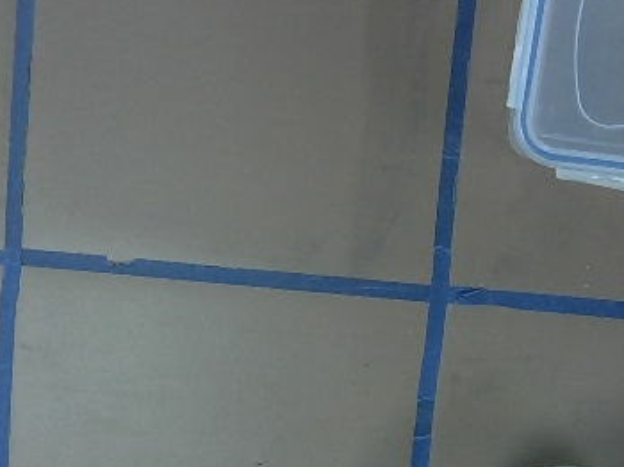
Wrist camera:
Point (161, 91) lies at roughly 477 millimeters from the camera.
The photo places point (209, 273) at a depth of 478 millimeters.
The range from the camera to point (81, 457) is 486 millimeters.
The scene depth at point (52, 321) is 484 millimeters.
